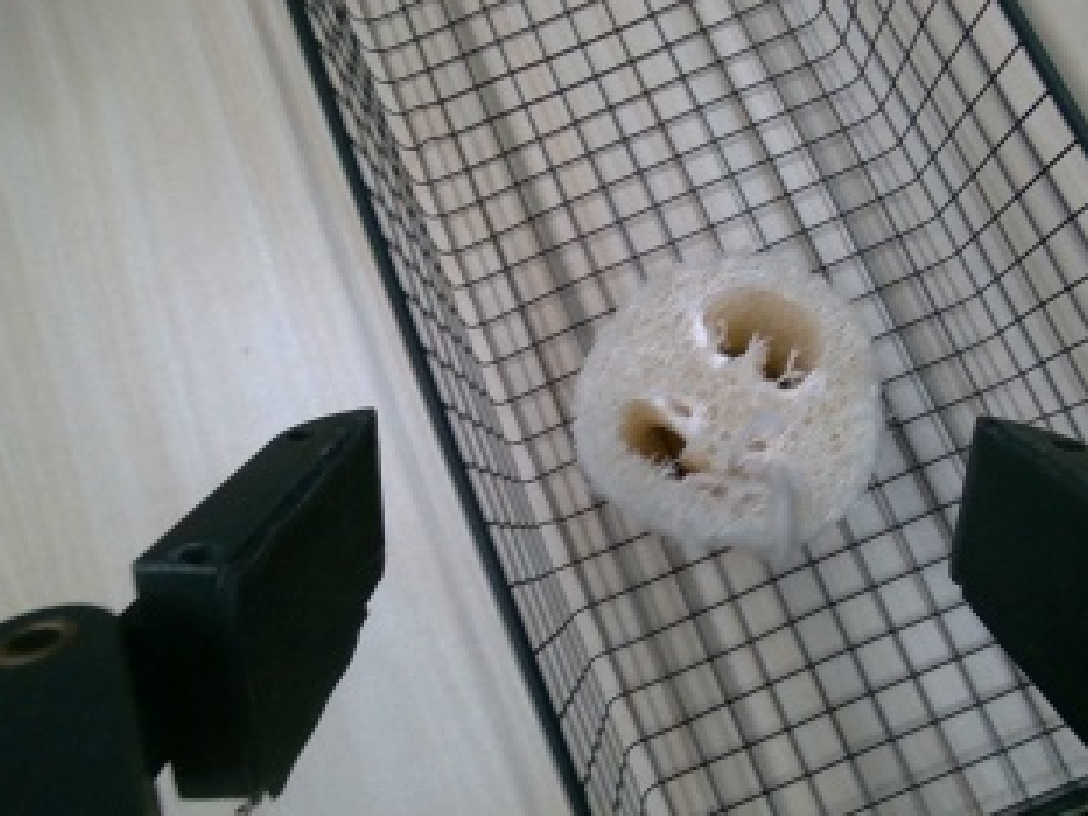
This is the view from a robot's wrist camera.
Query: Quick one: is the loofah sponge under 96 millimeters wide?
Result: Yes.
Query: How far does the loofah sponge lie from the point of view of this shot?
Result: 148 millimeters.
